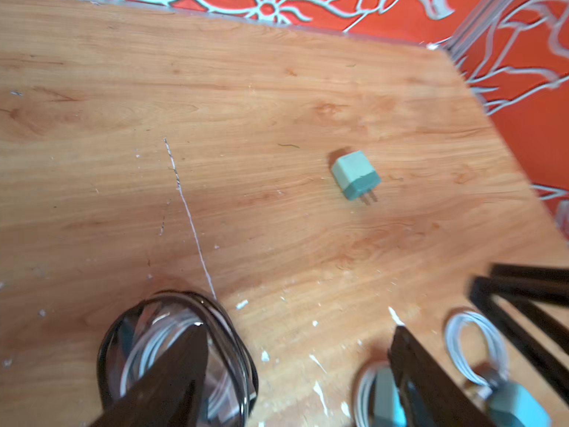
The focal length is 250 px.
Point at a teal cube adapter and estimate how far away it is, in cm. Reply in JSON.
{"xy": [355, 174], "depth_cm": 28.2}
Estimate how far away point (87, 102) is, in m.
0.241
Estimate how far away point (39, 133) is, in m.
0.216
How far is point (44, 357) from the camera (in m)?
0.161
